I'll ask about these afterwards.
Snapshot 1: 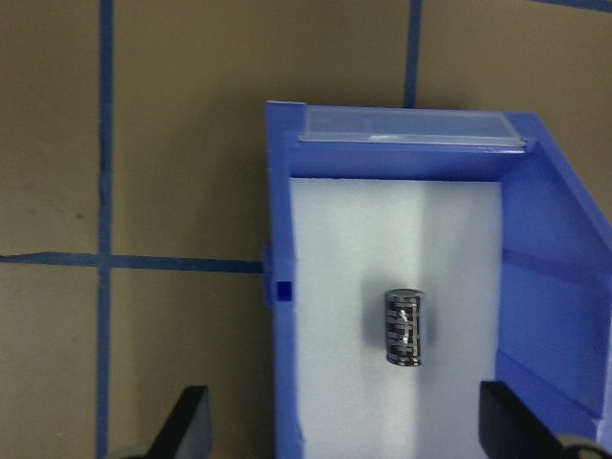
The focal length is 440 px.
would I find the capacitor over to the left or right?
right
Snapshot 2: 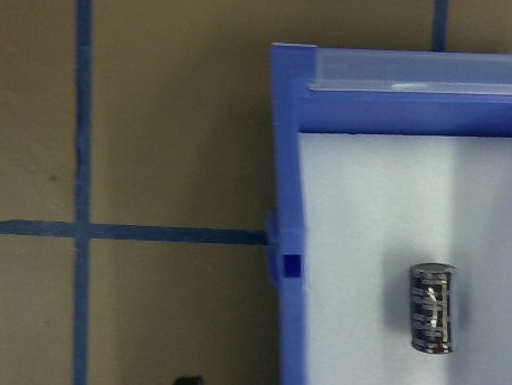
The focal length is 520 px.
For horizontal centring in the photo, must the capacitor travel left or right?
left
